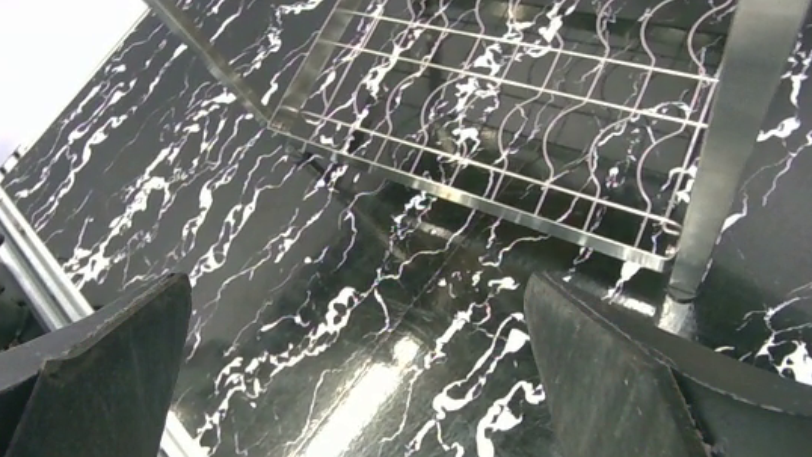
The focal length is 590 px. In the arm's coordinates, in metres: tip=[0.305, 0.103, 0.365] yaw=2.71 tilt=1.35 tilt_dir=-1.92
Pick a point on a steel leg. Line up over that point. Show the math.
Steel leg: pixel (743, 97)
Going straight down, the gripper lands at: (523, 431)
Gap right in the image ≈ 0.125 m
Gap up in the image ≈ 0.090 m
Image right, in the arm's axes = (cos(yaw), sin(yaw)) = (cos(2.71), sin(2.71)) = (-0.908, 0.418)
Image up, in the arm's axes = (-sin(yaw), cos(yaw)) = (-0.418, -0.908)
Move = gap right · image right + gap up · image up = 0.125 · (-0.908, 0.418) + 0.090 · (-0.418, -0.908) = (-0.151, -0.029) m
New position = tip + move = (0.305, 0.103) + (-0.151, -0.029) = (0.154, 0.074) m
Distance to move = √((-0.151)² + (-0.029)²) = 0.154 m
Lined up already (within 0.02 m)? 0.154 ≥ 0.02, so no
